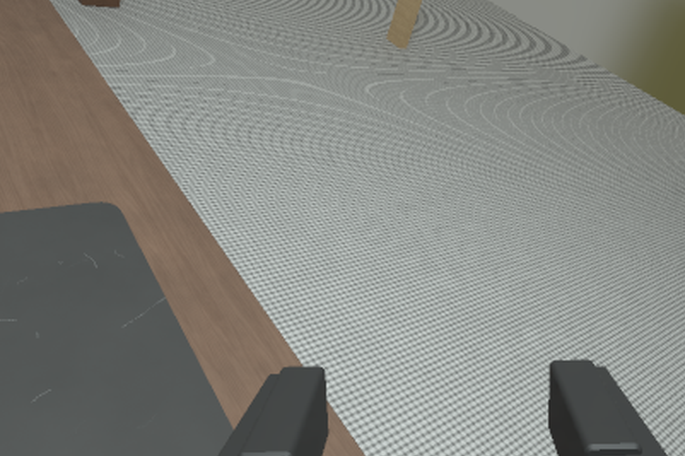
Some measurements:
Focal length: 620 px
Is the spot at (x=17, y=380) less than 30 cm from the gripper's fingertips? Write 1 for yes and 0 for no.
0
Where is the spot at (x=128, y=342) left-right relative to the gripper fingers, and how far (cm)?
left by 22.9
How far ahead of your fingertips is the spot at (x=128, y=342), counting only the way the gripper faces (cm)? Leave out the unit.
33.6
